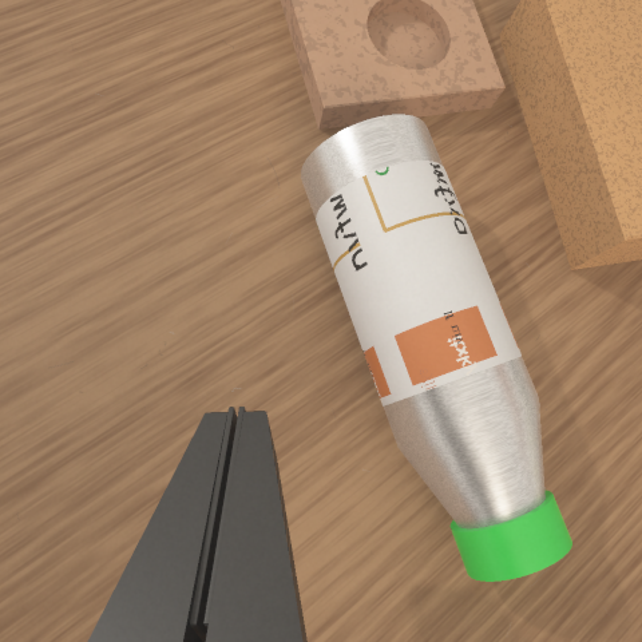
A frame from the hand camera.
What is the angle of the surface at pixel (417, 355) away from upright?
Approx. 51 deg.
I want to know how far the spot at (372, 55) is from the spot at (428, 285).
Approx. 10.0 cm.
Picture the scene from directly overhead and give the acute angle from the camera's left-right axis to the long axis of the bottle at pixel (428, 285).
Approx. 71 deg.
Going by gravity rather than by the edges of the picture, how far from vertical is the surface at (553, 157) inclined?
Approx. 0 deg.
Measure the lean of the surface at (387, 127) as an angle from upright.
Approx. 89 deg.
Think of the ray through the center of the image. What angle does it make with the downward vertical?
Approx. 17 deg.
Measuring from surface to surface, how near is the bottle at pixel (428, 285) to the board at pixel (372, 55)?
Approx. 2.4 cm.
